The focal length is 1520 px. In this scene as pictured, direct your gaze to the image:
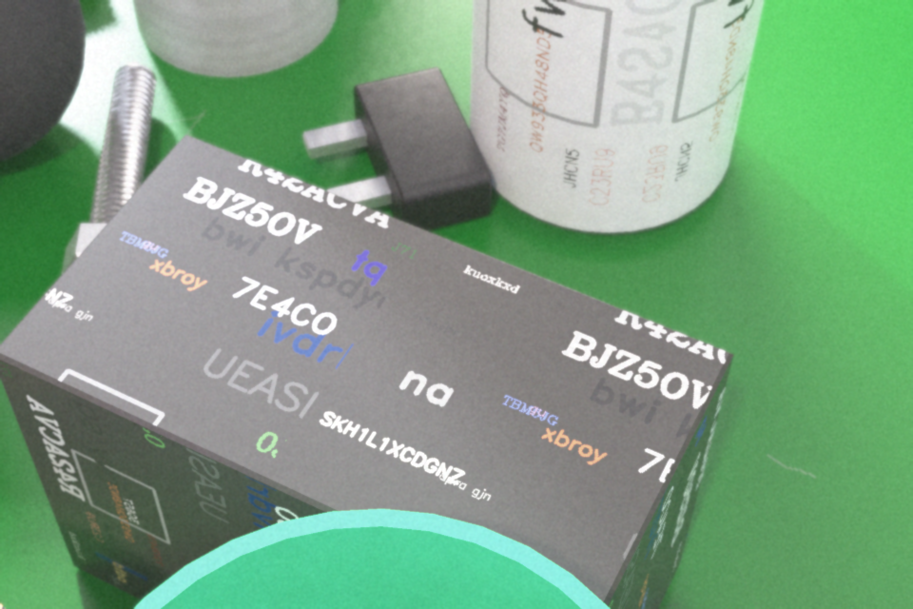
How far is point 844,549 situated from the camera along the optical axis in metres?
0.342

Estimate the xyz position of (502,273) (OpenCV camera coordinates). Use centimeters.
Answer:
(0.9, -0.6, 28.6)

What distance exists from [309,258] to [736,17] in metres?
0.123

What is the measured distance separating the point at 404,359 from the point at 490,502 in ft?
0.110

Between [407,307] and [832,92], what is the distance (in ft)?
0.659

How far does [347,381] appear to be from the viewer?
271 mm

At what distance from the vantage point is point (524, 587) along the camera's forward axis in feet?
0.751

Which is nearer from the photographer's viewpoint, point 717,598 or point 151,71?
point 717,598

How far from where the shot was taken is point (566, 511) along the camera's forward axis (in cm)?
25.5

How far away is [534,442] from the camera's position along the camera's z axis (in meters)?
0.263

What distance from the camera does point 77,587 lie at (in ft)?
1.097

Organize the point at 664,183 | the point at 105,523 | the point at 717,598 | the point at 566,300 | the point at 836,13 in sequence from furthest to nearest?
1. the point at 836,13
2. the point at 664,183
3. the point at 717,598
4. the point at 105,523
5. the point at 566,300

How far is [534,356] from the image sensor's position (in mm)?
274

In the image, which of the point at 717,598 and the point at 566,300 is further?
the point at 717,598

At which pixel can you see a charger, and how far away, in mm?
(412, 151), 393 mm

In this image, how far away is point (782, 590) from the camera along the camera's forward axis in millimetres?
336

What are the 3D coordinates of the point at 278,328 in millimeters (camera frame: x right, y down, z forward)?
(-33, 4, 278)
